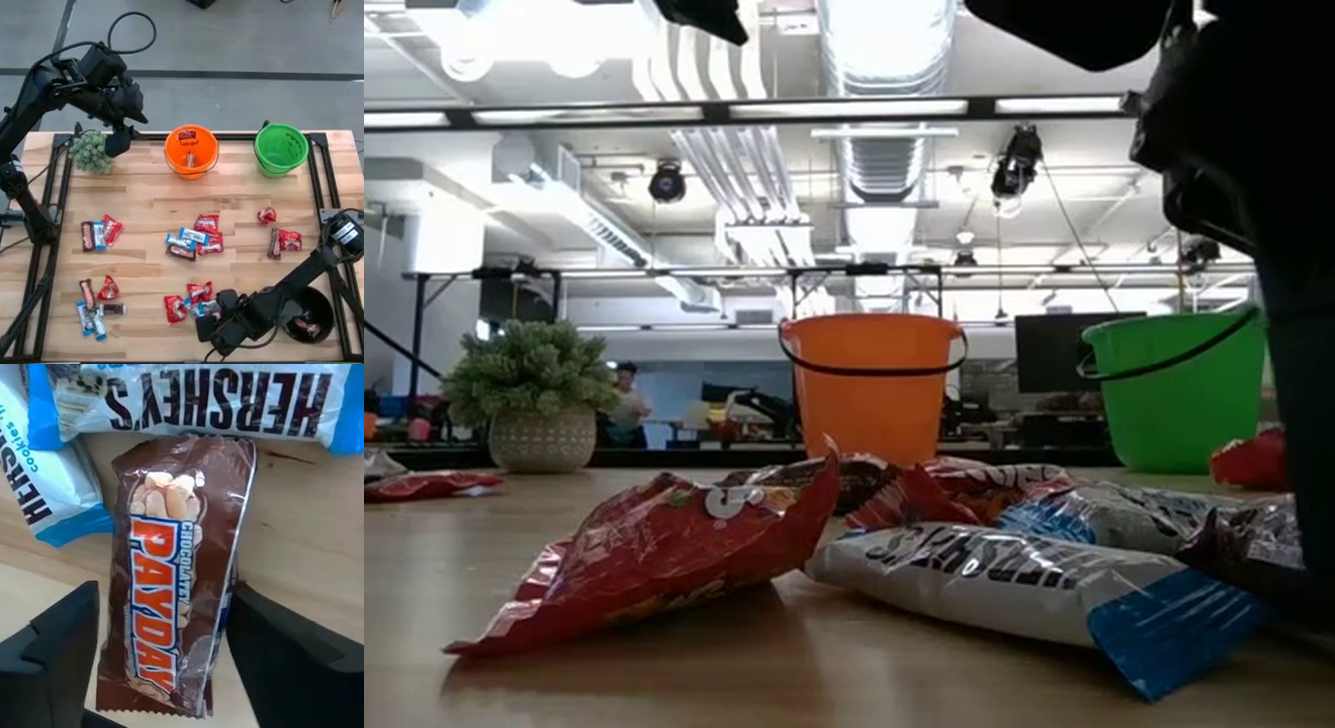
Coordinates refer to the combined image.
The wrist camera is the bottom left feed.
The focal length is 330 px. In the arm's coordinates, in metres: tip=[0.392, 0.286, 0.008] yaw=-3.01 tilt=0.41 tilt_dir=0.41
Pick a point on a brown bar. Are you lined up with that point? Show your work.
Brown bar: at (169, 575)
Spot straight below the gripper: (169, 599)
Error right in the picture: about 0.003 m
Error up in the picture: about 0.019 m
Picture right, in the arm's axes = (cos(yaw), sin(yaw)) = (cos(-3.01), sin(-3.01)) = (-0.991, -0.131)
Picture up, in the arm's axes = (-sin(yaw), cos(yaw)) = (0.131, -0.991)
Move = error right * picture right + error up * picture up = 0.003 * (-0.991, -0.131) + 0.019 * (0.131, -0.991) = (0.000, -0.019) m
Goal = tip + move = (0.392, 0.286) + (0.000, -0.019) = (0.392, 0.267) m
Distance to move = sqrt(0.000^2 + (-0.019)^2) = 0.019 m
Lined up (within 0.02 m)? 0.019 < 0.02, so yes
